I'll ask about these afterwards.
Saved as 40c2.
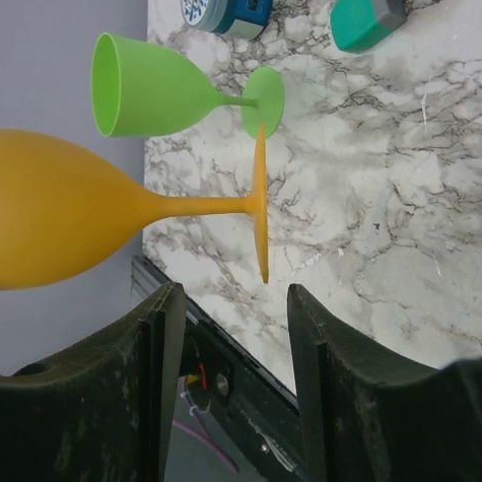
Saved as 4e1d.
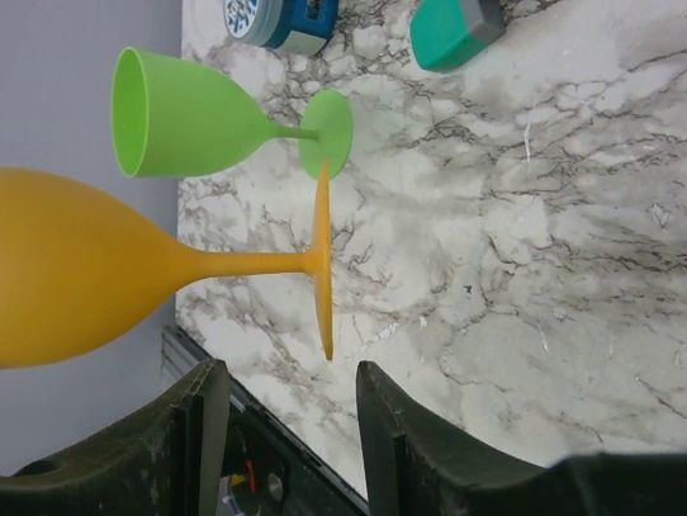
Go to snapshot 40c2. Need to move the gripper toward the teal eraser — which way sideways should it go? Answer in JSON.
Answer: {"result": "right"}
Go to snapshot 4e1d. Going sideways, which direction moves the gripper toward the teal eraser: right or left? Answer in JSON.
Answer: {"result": "right"}
